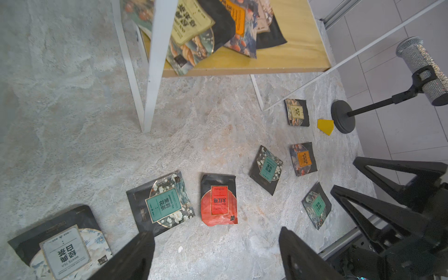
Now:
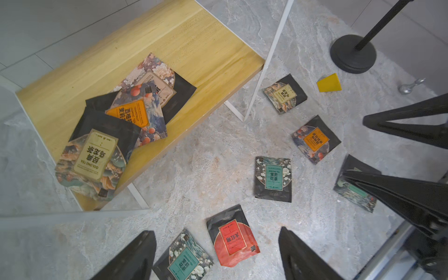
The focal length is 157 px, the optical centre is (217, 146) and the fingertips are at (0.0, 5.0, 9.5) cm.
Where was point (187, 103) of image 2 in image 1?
[274, 47]
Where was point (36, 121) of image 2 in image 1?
out of view
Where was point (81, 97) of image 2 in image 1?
out of view
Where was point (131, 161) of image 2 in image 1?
[215, 54]
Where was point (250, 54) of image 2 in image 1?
[324, 53]
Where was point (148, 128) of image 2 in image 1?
[241, 39]
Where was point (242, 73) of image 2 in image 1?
[315, 61]
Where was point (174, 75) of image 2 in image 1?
[272, 16]
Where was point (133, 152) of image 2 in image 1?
[221, 47]
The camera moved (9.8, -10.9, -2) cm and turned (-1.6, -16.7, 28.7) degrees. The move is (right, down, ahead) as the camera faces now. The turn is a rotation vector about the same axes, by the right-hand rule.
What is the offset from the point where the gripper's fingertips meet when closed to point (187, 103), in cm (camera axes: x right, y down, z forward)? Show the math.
Same point in image 1: (274, 47)
Lens distortion: small
Corrected for the turn = (274, 47) rotated by (1.6, 16.7, -28.7) degrees = (265, 0)
Disparity in y = 0 − 103 = -103 px
Pixels from centre = 0 − 146 = -146 px
Depth = (focal length × move down − pixels from centre × move ahead) ÷ disparity = (157 × (-10.9) − (-146) × (-2)) ÷ (-103) = (-1711.3 − 292) ÷ (-103) = -2003.3 ÷ (-103) = 19.4 cm
Right of the camera ≈ -3.8 cm
Down from the camera ≈ -5.1 cm
Offset = (right, down, depth) − fingertips = (-3.8, -5.1, 19.4) − (0.0, 5.0, 9.5) = (-3.8, -10.1, 9.9) cm
If I closed now, would that point be between the fingertips? no
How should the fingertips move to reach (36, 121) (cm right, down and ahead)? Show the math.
Same point in image 1: out of view, so can't triangulate
Depth by eye ≈ 19.5 cm
Right of the camera = (x − centre x) × depth ÷ focal length = (36 − 217) × 19.5 ÷ 157 = -22.5 cm
Down from the camera = (y − centre y) × depth ÷ focal length = (121 − 146) × 19.5 ÷ 157 = -3.1 cm
Offset = (right, down, depth) − fingertips = (-22.5, -3.1, 19.5) − (0.0, 5.0, 9.5) = (-22.5, -8.1, 10.0) cm
If I closed now, would that point be between the fingertips? no
